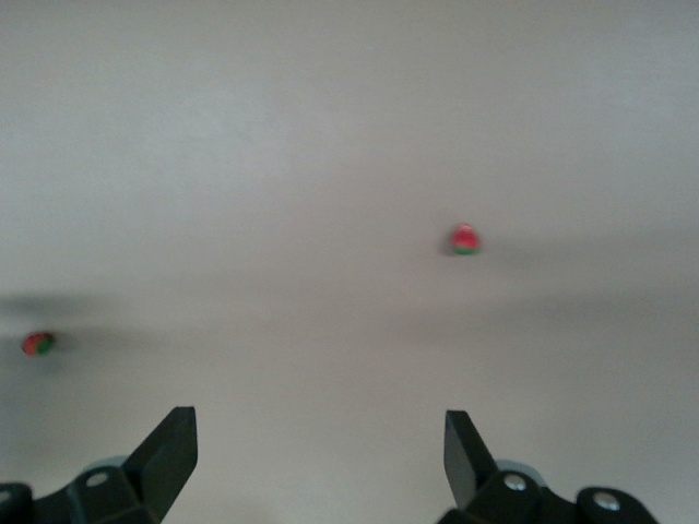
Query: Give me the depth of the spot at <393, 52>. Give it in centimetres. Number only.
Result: 47.0
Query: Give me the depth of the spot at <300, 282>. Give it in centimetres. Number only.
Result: 53.6
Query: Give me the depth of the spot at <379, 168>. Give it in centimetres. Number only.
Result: 49.9
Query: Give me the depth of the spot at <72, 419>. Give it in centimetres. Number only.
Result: 60.8
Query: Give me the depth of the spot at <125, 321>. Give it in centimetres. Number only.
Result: 56.8
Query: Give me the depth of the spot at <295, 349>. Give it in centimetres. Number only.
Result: 55.6
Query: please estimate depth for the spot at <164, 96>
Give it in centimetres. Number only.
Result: 50.1
